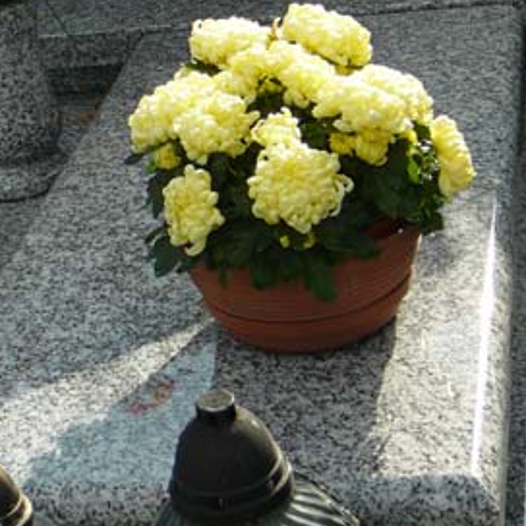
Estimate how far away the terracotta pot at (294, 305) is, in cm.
194.4
